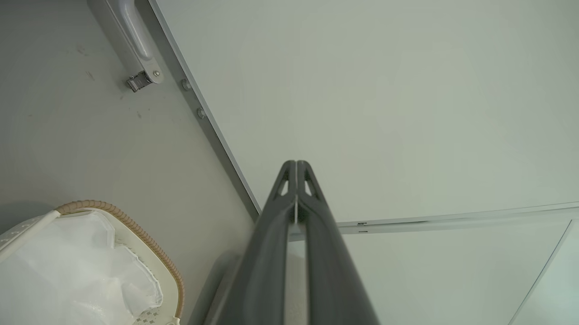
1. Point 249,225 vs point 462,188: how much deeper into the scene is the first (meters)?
0.275
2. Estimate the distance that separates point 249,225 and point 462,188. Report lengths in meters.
0.784
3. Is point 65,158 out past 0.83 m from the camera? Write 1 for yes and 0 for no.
0
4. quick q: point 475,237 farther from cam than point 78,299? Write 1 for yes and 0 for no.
1
